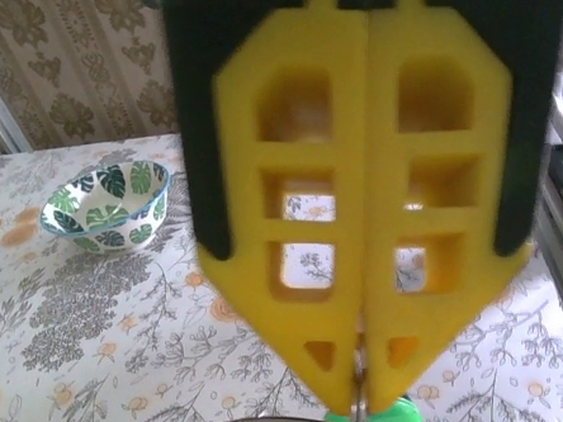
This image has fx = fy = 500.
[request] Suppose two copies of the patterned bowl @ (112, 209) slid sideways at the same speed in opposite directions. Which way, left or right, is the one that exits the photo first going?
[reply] left
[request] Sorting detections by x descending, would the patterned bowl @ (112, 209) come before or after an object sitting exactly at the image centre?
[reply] after
